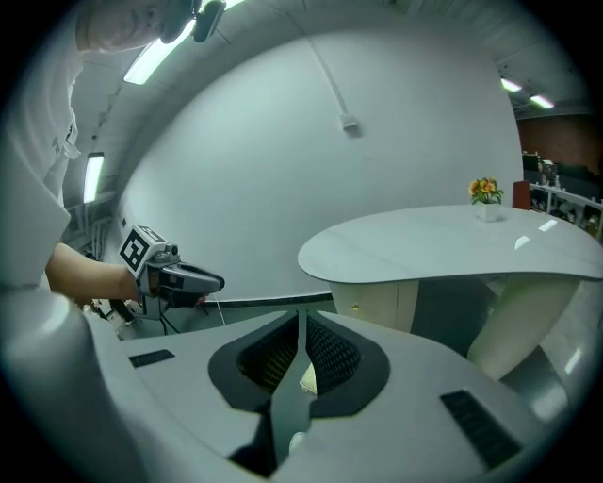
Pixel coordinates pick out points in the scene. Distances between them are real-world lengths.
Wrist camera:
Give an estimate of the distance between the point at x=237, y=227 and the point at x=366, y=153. Around 109.2 centimetres
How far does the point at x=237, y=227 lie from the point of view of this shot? Around 110.7 centimetres
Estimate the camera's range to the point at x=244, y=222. Around 107.8 centimetres
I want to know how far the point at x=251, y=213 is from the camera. Around 104.4 centimetres
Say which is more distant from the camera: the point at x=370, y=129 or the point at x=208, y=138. The point at x=208, y=138
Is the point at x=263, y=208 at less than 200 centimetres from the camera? Yep
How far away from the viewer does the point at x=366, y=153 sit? Around 78.4 centimetres
